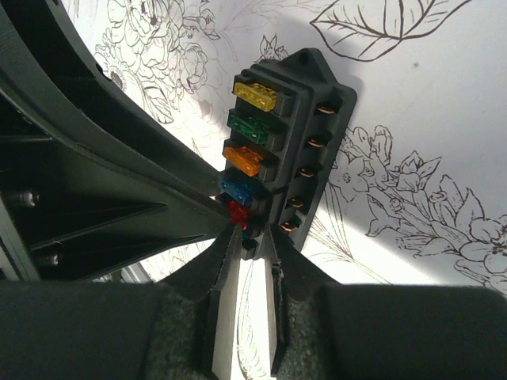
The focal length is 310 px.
Robot, how far forward along the approach axis is the green fuse near x=254, y=130 from your fingertips? 20 mm
How far in front of the end effector tip, along its axis, is the yellow fuse near x=256, y=94? 25 mm
How far ahead of the fingertips, along the gripper's axis, is the red fuse near x=238, y=214? 7 mm
Compute the depth of the orange fuse near x=243, y=158 in camera coordinates. 136 mm
